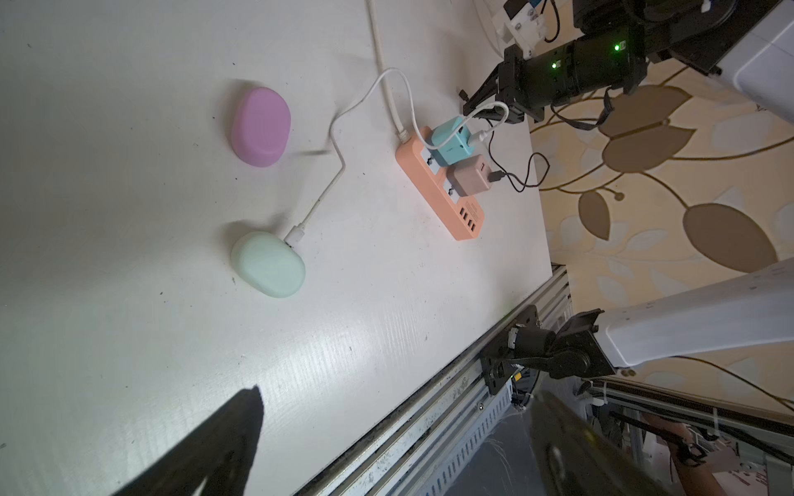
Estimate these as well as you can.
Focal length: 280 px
To move the pale mint oval case at (266, 262) toward the frame edge it is already nearest, should the wrist yaw right or left?
=> Right.
If you push the orange power strip sideways from its right side, as seen from the camera, does it move toward the gripper or away from the gripper?
=> Toward the gripper.
When the gripper slides sideways to push the orange power strip, which side of the gripper trails, left or right, from the camera's view?
=> Left.
